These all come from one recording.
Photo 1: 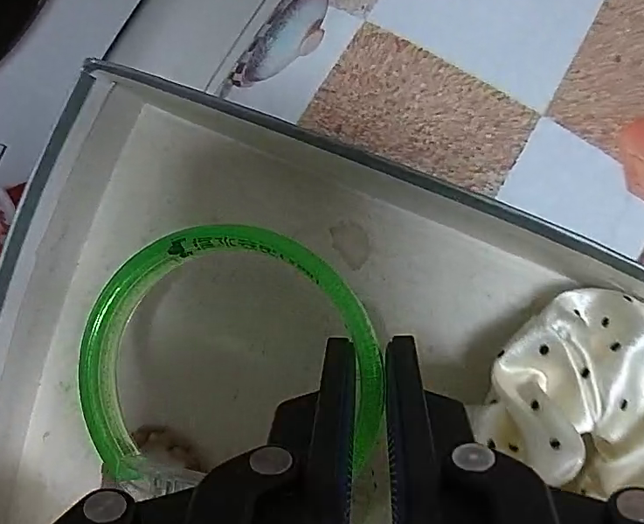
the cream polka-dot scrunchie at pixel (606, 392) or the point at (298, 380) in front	The cream polka-dot scrunchie at pixel (606, 392)
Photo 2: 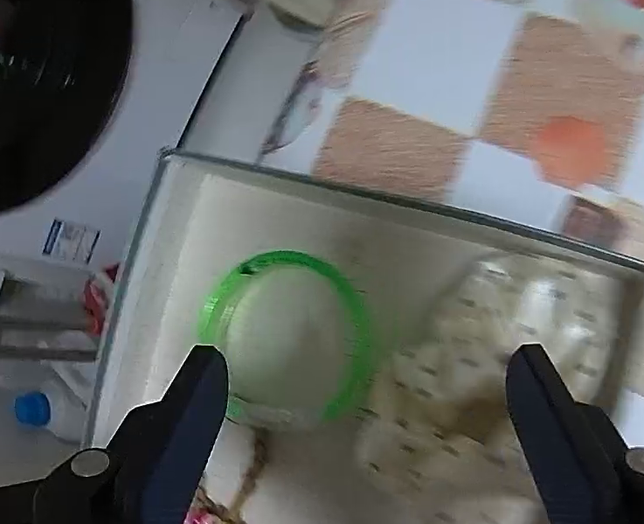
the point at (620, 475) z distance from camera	7 cm
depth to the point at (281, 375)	23 cm
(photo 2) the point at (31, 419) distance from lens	80 cm
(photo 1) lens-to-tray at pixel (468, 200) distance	12 cm
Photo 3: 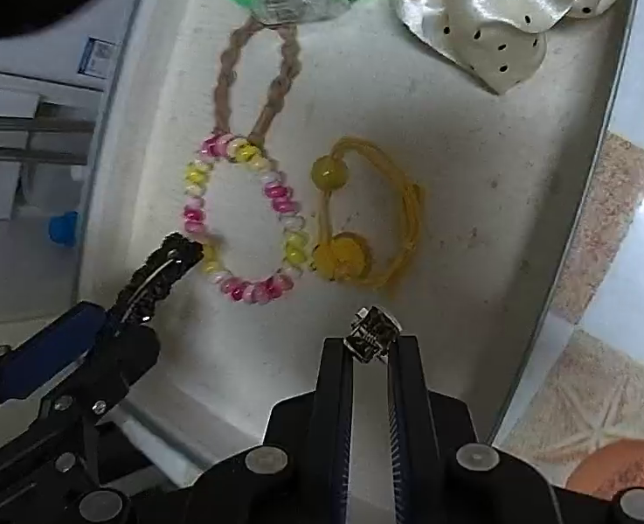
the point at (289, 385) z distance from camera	24 cm
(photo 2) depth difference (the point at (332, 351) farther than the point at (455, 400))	6 cm
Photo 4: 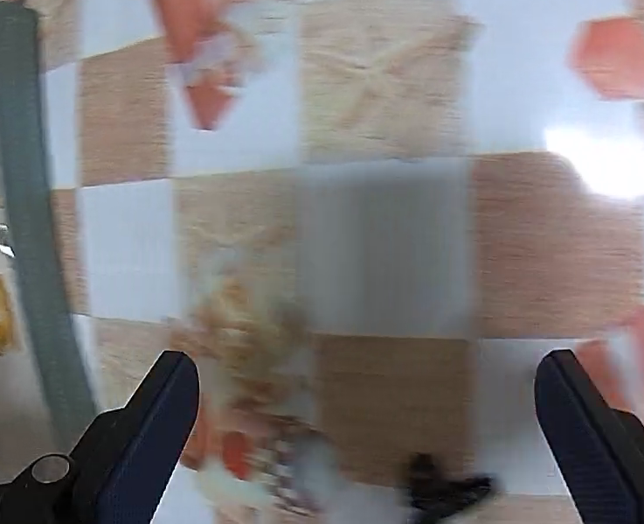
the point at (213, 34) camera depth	22 cm
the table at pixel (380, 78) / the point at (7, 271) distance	24 cm
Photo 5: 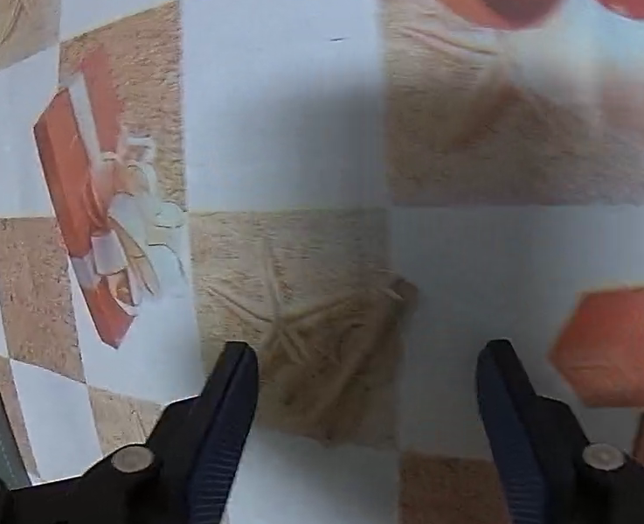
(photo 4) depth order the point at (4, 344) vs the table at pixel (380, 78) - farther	The point at (4, 344)
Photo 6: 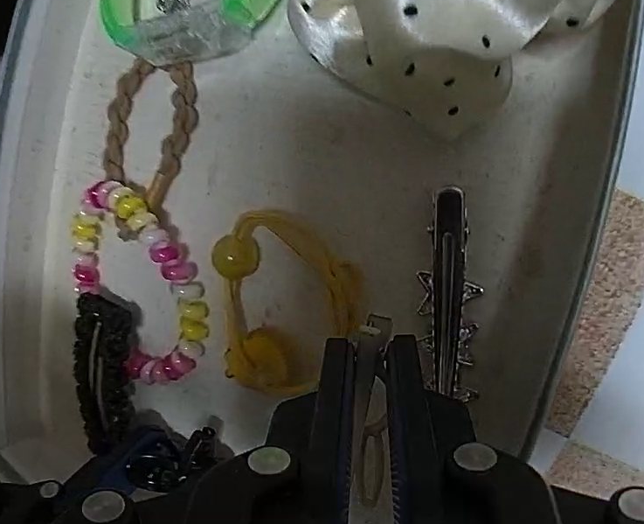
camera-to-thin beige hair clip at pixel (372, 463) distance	15 cm
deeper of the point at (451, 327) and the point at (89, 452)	The point at (89, 452)
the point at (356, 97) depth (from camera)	15 cm
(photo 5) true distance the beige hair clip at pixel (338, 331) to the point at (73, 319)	12 cm
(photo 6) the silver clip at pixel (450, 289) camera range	13 cm
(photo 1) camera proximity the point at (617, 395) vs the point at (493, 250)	The point at (617, 395)
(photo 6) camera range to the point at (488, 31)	9 cm
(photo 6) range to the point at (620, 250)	12 cm
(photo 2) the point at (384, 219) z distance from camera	22 cm
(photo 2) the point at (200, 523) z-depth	23 cm
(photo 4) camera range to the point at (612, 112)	16 cm
